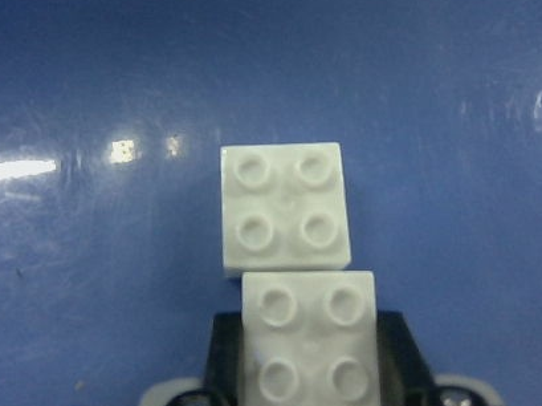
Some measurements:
What depth does the camera see the block at 308,321 at? Tell me briefly. -> Estimated at 14.6 cm.
